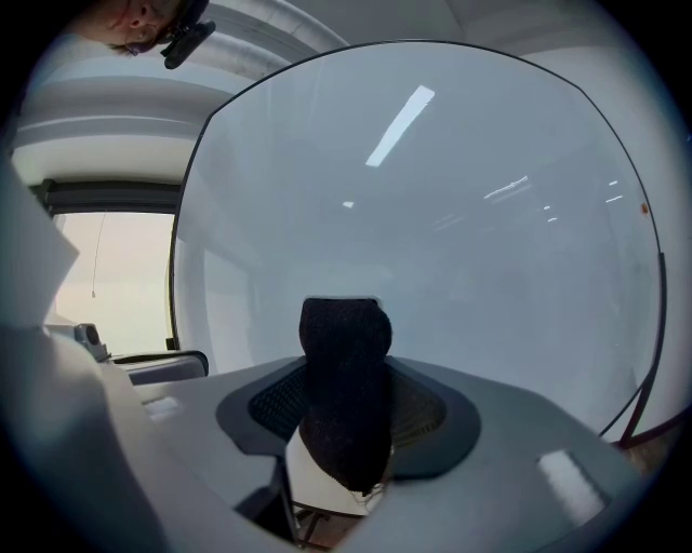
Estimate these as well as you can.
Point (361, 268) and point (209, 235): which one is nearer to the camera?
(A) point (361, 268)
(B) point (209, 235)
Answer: A
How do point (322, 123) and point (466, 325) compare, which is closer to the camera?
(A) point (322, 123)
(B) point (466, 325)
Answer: B
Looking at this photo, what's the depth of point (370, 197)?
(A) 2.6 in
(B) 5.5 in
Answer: B
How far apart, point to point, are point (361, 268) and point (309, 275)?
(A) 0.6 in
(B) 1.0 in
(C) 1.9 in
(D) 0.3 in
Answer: C
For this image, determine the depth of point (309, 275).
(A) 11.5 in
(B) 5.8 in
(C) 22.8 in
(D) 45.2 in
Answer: B
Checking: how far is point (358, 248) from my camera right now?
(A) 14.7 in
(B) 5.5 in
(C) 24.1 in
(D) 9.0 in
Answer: B
